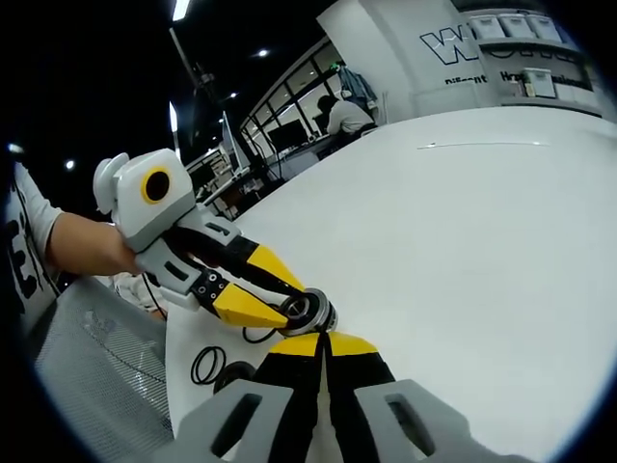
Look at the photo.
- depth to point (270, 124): 4341 millimeters.
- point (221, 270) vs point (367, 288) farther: Point (221, 270).
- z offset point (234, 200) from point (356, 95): 1642 millimeters.
